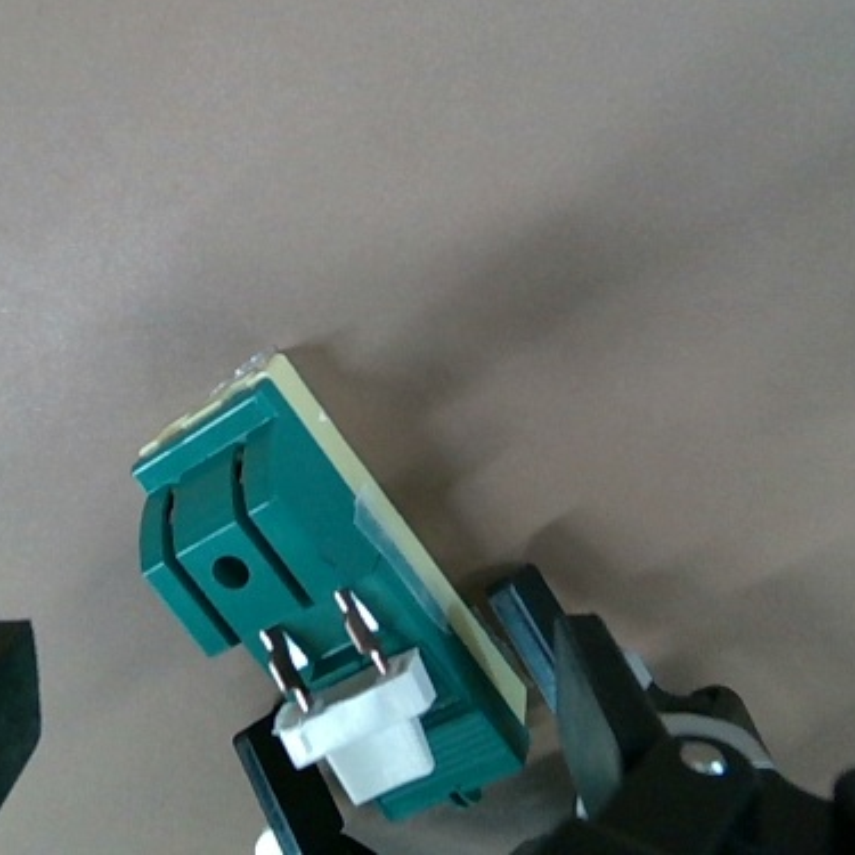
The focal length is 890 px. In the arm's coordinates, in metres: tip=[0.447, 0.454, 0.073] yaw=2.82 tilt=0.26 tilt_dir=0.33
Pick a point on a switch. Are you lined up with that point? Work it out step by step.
Switch: pixel (318, 619)
Where the gripper would land: (351, 509)
Gap right in the image: about -0.006 m
Gap up in the image: about -0.025 m
Image right, in the arm's axes = (cos(yaw), sin(yaw)) = (cos(2.82), sin(2.82)) = (-0.949, 0.316)
Image up, in the arm's axes = (-sin(yaw), cos(yaw)) = (-0.316, -0.949)
Move = gap right * image right + gap up * image up = -0.006 * (-0.949, 0.316) + (-0.025) * (-0.316, -0.949) = (0.014, 0.022) m
Goal = tip + move = (0.447, 0.454) + (0.014, 0.022) = (0.461, 0.476) m
Distance to move = sqrt(0.014^2 + 0.022^2) = 0.026 m
Lined up (within 0.02 m)? 0.026 >= 0.02, so no
